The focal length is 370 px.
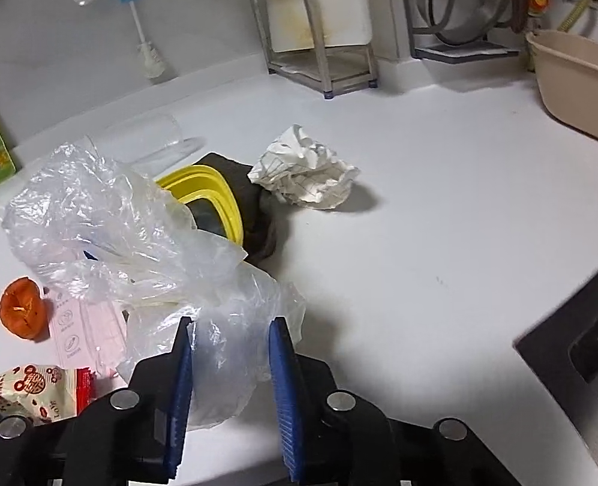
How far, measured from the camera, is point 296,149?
0.23 meters

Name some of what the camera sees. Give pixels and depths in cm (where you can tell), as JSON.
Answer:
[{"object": "clear plastic bag", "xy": [122, 227]}, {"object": "white counter", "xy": [439, 245], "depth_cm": 21.8}, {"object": "crumpled paper", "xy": [304, 176], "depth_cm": 24.3}, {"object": "yellow lid", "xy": [212, 197], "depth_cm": 20.6}, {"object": "metal rack", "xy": [313, 35], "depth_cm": 39.6}]

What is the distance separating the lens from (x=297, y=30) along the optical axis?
0.45 meters

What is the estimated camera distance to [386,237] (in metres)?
0.23

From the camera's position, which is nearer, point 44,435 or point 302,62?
point 44,435

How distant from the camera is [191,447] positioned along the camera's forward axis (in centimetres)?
13.9

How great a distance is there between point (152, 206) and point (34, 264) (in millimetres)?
66

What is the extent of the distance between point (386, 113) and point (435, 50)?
0.402ft

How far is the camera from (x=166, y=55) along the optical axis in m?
0.53

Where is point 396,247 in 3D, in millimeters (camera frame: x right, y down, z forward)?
(60, 3, 222)

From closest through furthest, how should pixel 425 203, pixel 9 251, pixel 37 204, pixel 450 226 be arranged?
pixel 37 204
pixel 450 226
pixel 425 203
pixel 9 251

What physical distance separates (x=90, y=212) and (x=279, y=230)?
14.4cm

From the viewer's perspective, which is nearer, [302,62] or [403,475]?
[403,475]

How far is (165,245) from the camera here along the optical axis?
4.97 inches

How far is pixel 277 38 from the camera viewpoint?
52.2 centimetres

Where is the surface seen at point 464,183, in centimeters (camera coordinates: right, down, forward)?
(13.0, -4.5, 26.5)

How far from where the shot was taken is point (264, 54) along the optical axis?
1.917 ft

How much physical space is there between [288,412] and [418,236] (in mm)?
173
